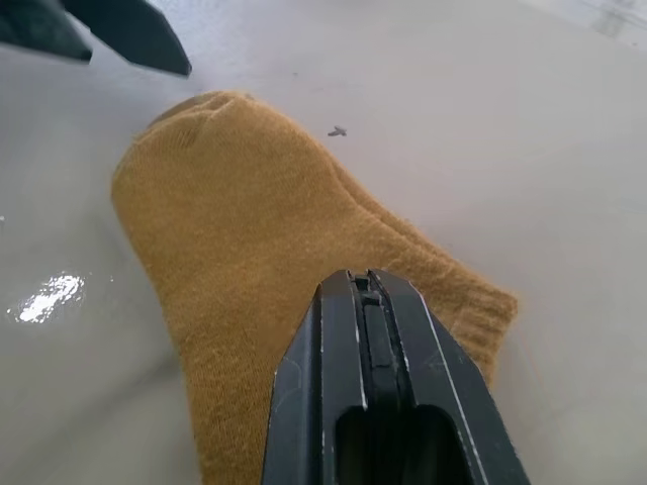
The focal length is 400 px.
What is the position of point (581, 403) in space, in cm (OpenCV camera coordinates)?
(7.3, 4.5, 11.0)

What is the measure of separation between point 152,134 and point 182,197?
0.093 feet

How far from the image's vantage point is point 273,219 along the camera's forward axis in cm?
12.4

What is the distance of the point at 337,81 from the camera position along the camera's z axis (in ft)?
0.68

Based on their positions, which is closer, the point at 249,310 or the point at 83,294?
the point at 249,310

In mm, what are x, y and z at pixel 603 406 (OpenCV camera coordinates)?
(80, 46, 110)

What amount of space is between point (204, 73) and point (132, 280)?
12.4cm

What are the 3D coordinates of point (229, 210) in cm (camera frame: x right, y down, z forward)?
(-2.8, -1.0, 12.7)

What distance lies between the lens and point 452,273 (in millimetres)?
110

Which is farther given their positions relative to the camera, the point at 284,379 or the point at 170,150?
the point at 170,150

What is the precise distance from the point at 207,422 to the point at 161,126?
0.331 ft

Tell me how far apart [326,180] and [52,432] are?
10.9 cm

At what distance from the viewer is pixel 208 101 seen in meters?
0.14

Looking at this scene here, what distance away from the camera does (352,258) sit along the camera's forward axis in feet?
0.38

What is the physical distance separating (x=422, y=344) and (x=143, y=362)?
0.09m

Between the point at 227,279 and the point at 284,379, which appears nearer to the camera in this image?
the point at 284,379

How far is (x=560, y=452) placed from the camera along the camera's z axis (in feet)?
0.34

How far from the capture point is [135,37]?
187 millimetres

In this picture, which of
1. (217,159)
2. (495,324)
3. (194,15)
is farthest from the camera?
(194,15)

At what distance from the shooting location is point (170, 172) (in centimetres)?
13.5

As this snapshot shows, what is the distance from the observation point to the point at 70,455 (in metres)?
0.11

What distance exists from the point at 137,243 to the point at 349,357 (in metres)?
0.09

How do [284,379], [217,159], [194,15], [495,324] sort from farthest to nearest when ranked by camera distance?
[194,15]
[217,159]
[495,324]
[284,379]
